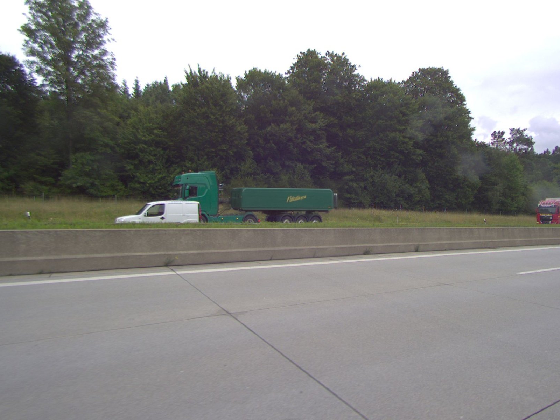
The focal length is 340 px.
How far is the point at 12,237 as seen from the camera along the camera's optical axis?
8.05m

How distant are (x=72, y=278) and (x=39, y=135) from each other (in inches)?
1660

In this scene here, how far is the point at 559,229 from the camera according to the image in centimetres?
2065

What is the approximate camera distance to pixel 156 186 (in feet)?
147

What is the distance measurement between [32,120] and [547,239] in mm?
49984

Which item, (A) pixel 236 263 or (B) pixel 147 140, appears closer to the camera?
(A) pixel 236 263

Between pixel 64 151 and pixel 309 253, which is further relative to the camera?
pixel 64 151

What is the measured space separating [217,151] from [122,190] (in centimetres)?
1592

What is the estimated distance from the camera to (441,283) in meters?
7.22

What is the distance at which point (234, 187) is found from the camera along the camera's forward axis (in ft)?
78.0

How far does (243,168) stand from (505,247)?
119ft

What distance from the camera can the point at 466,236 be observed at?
16.1 m

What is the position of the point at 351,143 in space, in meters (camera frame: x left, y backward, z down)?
(-13.18, -63.16, -11.77)

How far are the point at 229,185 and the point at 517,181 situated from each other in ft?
258

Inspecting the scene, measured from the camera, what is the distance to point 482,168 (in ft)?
224

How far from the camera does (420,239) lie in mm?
14645

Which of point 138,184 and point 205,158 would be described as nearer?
point 138,184

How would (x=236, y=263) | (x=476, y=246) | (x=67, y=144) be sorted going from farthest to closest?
(x=67, y=144) → (x=476, y=246) → (x=236, y=263)

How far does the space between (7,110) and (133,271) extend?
4132cm

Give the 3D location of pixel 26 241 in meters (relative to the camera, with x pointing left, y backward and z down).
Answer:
(5.83, -8.16, 0.70)

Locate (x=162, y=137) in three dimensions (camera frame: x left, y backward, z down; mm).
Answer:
(14550, -43434, -8638)

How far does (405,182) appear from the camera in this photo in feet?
188

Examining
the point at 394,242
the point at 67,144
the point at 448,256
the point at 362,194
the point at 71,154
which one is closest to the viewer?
the point at 448,256
